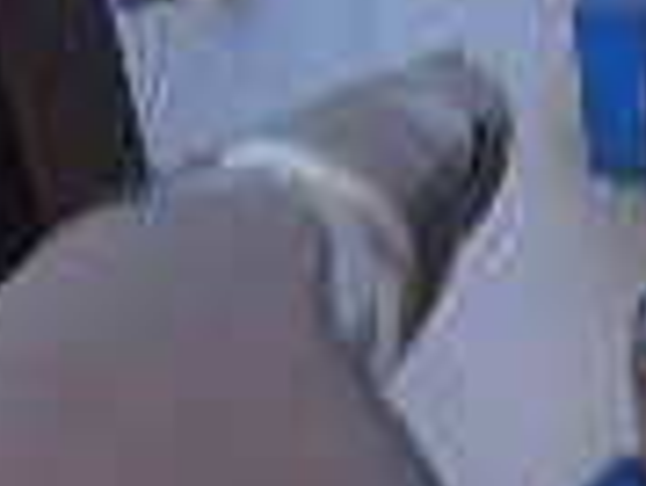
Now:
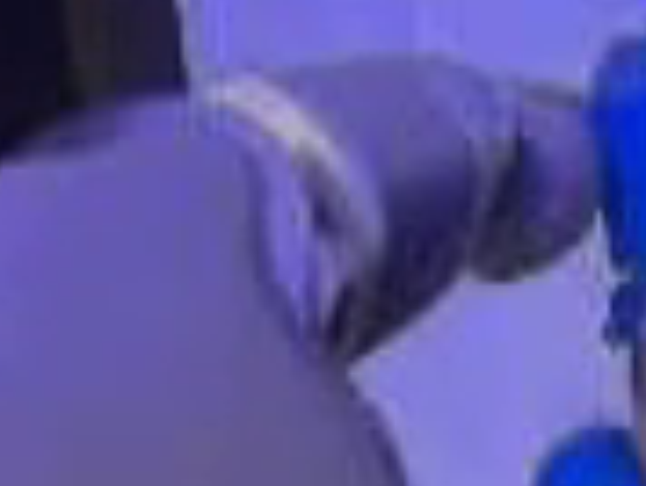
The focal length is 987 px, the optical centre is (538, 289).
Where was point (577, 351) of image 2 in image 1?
[593, 386]
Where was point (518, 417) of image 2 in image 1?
[536, 465]
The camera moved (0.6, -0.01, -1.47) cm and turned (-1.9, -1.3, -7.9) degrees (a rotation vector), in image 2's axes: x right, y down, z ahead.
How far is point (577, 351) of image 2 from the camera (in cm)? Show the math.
In image 1: (593, 386)
Lens distortion: too large to triangulate
Depth by eye ~ 22.5 cm
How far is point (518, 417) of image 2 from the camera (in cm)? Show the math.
In image 1: (536, 465)
Lens distortion: too large to triangulate
Depth by eye ~ 25.6 cm
